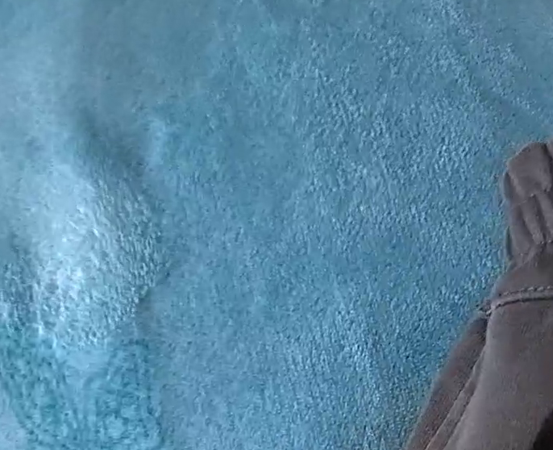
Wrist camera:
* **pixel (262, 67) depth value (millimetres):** 184
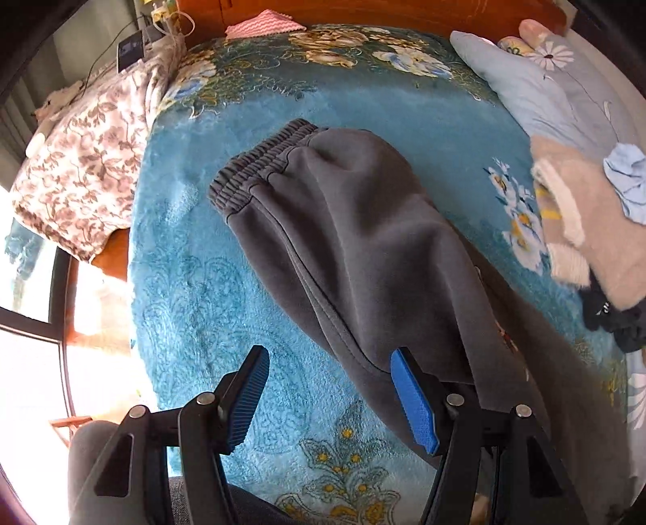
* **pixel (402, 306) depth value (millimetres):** 140
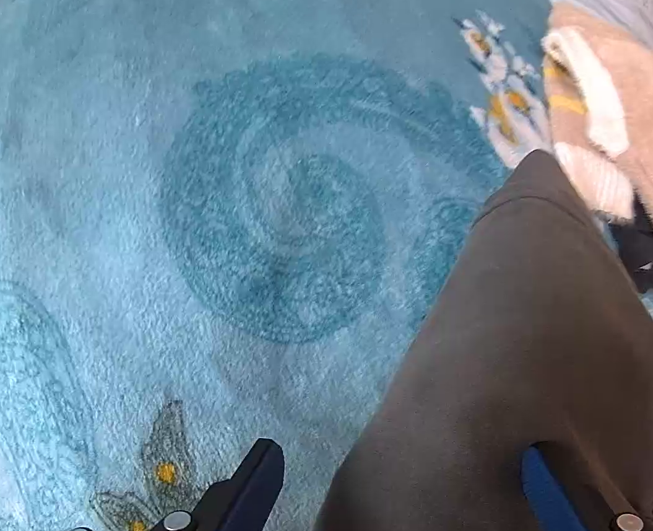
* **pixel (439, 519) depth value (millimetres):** 89
